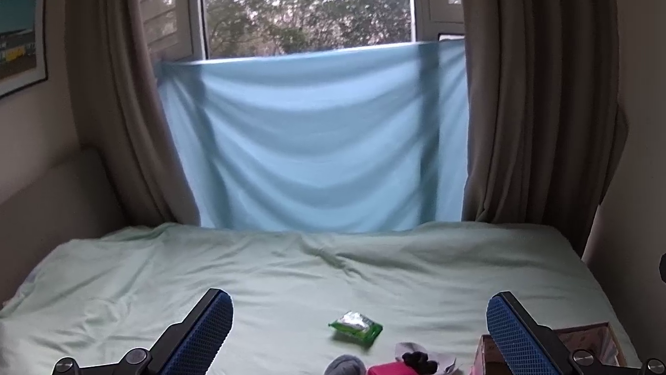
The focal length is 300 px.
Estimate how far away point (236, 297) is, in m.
0.792
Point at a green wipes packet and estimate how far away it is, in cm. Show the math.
Location: (351, 323)
Opposite edges: (339, 317), (377, 336)
Size in the image = sqrt((377 - 339)**2 + (336 - 317)**2) = 42 px
Physical size ~ 9.7 cm
Depth = focal length * physical size / size in the image = 300 * 9.7 / 42 = 69.3 cm
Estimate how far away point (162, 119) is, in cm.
100.1
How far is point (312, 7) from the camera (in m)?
0.933
